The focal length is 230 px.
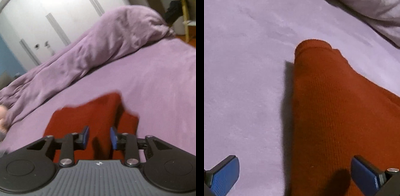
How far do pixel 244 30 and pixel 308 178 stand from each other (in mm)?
205

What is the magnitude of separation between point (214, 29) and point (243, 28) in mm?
40

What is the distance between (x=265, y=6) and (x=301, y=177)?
27.2cm

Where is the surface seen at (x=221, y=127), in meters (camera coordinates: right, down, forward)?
(-0.071, 0.025, 0.187)

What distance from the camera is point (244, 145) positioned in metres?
0.189

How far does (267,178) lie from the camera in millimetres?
183

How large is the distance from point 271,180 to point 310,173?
3.6 centimetres

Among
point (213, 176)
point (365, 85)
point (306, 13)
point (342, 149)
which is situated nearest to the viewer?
point (213, 176)

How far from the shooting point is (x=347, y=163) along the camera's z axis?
0.558 feet

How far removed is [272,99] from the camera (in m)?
0.241

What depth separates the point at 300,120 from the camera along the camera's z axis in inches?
8.15

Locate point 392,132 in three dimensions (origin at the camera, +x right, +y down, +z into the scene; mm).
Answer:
(97, 36, 224)

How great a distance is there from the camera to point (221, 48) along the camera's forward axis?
241 mm

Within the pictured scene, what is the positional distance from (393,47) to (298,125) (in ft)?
1.555

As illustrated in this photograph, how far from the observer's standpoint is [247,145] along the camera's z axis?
0.629 feet

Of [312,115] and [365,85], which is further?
[365,85]

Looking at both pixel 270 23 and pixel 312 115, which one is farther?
pixel 270 23

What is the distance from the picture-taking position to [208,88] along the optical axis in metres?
0.202

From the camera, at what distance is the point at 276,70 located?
269mm

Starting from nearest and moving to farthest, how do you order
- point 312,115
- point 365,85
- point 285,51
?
point 312,115 < point 365,85 < point 285,51

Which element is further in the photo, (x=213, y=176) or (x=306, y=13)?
(x=306, y=13)

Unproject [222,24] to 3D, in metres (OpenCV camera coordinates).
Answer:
(-0.100, -0.094, 0.262)

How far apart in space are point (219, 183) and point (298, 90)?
14.1 cm
